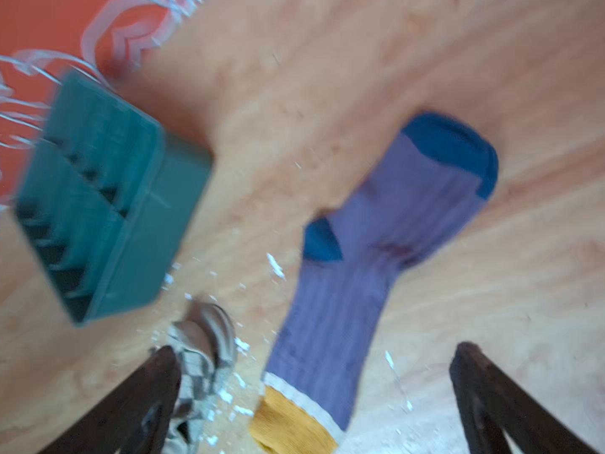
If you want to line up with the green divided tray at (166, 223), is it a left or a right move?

left

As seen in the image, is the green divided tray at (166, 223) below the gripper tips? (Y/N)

N

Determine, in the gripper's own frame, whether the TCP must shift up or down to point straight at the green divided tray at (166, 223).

down

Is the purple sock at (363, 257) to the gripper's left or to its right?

right

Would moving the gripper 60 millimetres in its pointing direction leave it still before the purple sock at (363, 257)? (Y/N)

Y

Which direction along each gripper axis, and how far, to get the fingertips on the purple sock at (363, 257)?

right 44 millimetres, then down 73 millimetres, then forward 142 millimetres

